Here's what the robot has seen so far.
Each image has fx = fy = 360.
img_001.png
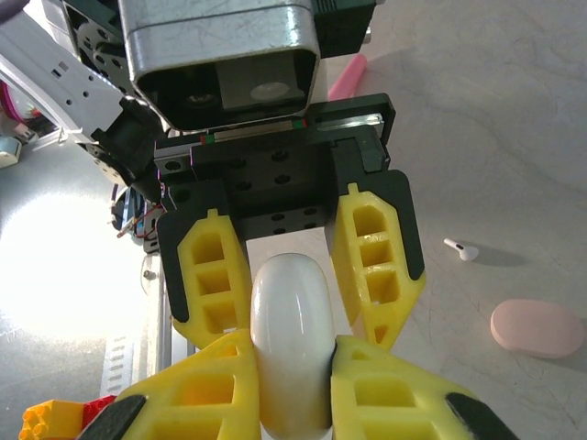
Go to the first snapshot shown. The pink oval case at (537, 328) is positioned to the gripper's right.
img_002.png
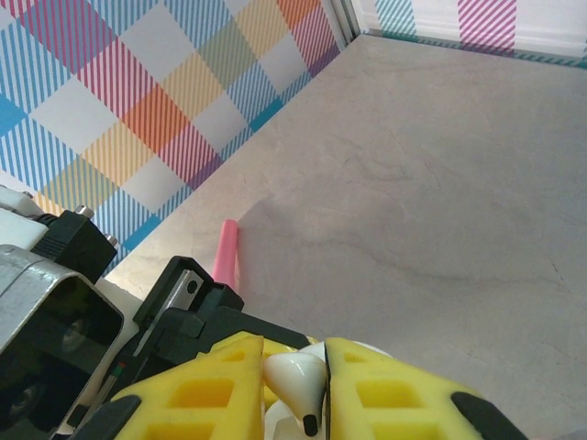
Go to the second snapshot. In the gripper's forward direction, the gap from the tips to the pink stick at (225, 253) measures 14.4 inches.
